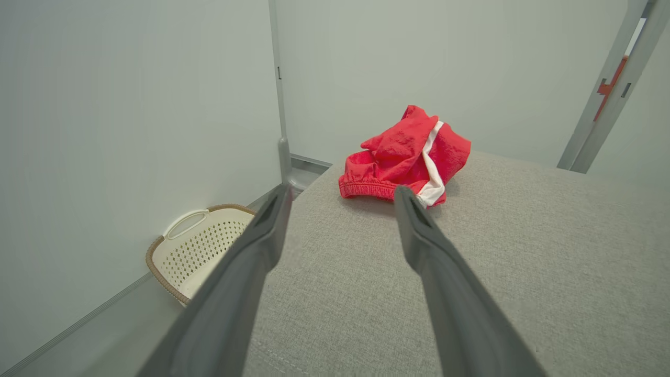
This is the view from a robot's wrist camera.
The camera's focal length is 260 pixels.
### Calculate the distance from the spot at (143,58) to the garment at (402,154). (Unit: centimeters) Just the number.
47.7

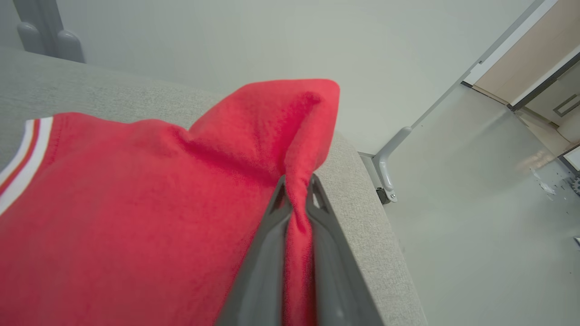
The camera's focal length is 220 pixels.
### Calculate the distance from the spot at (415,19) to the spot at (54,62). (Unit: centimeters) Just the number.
64.2

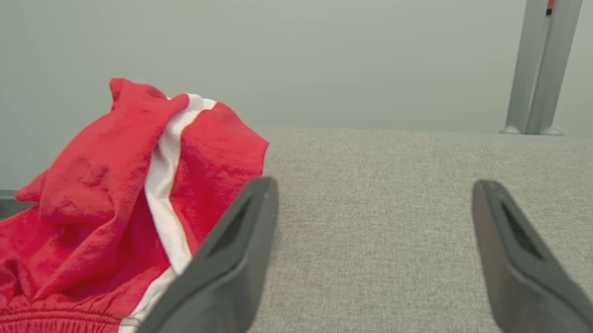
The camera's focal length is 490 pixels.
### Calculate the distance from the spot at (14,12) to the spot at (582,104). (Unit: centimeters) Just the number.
88.6

